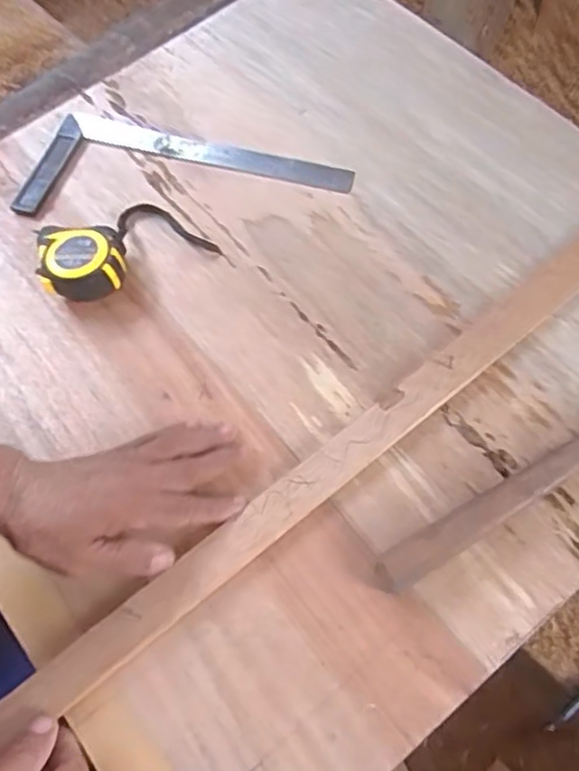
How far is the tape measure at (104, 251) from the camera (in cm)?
58.7
